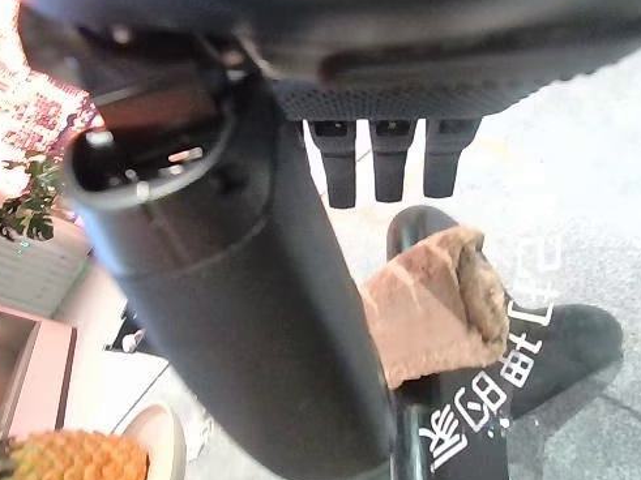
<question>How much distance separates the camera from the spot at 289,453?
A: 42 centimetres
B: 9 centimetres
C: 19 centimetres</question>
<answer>B</answer>
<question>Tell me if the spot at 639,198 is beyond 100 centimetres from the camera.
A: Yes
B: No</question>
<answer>B</answer>
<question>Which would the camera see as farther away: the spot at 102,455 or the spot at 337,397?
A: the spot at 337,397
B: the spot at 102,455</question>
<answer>B</answer>
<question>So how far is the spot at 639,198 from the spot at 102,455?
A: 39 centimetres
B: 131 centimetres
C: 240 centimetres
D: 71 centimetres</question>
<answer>D</answer>
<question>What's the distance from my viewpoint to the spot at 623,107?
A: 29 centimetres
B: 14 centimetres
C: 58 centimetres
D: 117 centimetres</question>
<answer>C</answer>
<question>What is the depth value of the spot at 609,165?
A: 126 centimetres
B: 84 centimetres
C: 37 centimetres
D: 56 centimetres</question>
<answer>D</answer>
